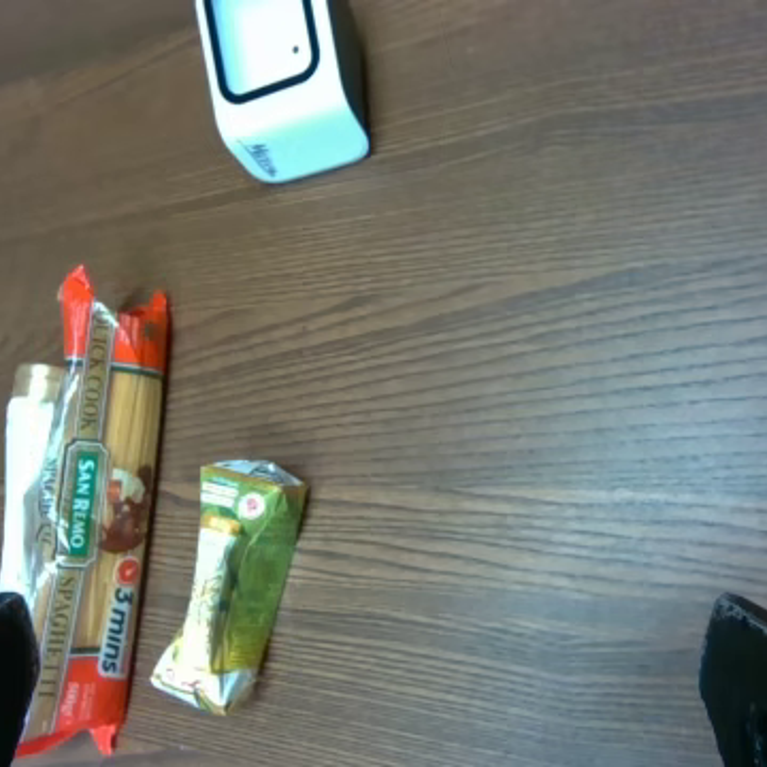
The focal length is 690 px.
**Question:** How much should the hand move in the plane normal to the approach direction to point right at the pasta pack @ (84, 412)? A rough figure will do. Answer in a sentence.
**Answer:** Aligning the claw with the pasta pack @ (84, 412) in the gripper frame takes 18 cm left and 13 cm down.

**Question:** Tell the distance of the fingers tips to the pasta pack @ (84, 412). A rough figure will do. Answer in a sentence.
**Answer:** Measured from the fingertips, the pasta pack @ (84, 412) is 40 cm away.

